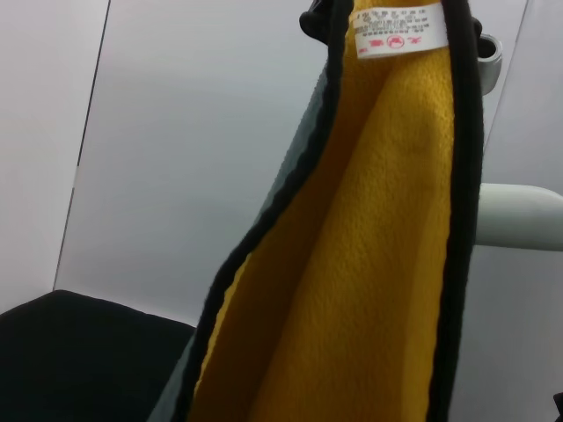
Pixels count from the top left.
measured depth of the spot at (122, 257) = 0.821 m.
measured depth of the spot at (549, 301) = 1.116 m.
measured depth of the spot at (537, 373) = 1.116 m.
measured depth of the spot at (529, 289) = 1.139 m.
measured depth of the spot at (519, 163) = 1.231 m.
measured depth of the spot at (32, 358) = 0.625 m.
